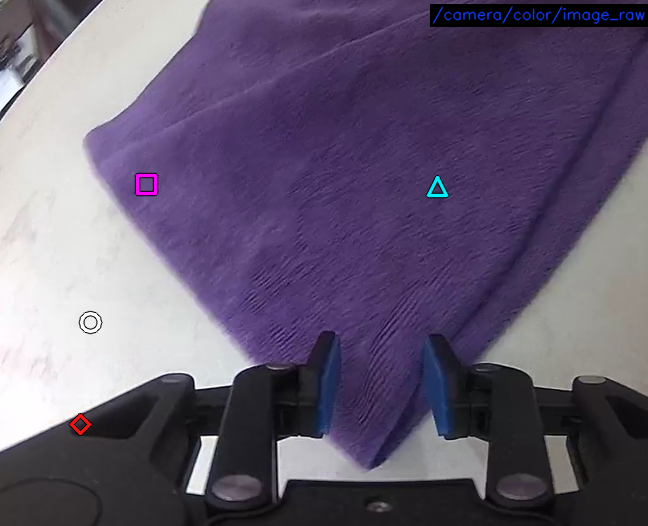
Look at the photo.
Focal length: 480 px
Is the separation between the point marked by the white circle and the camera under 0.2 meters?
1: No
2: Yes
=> 1
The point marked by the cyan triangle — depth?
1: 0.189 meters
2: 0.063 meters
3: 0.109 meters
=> 1
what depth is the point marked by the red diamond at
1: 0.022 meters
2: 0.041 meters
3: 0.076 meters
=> 3
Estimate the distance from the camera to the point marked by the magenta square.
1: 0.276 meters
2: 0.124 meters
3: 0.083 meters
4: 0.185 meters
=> 1
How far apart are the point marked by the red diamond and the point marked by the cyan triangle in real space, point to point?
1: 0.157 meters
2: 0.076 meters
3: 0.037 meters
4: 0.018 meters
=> 1
